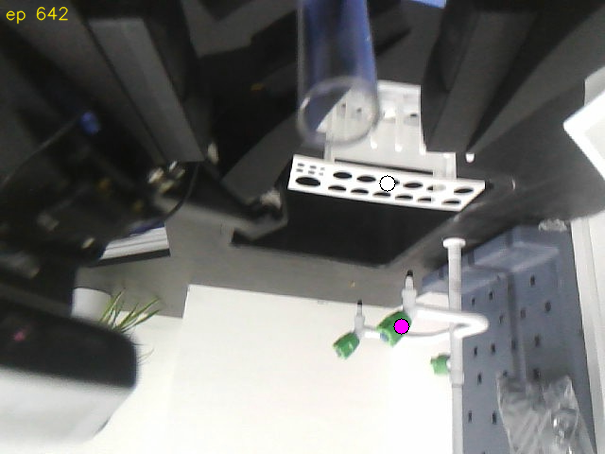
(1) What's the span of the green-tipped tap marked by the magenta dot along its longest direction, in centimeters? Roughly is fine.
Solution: about 6 cm
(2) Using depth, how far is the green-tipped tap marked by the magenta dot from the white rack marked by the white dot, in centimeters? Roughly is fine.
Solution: about 28 cm
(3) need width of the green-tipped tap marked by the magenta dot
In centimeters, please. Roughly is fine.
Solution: about 4 cm
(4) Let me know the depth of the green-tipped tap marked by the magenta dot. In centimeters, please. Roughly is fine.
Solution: about 74 cm
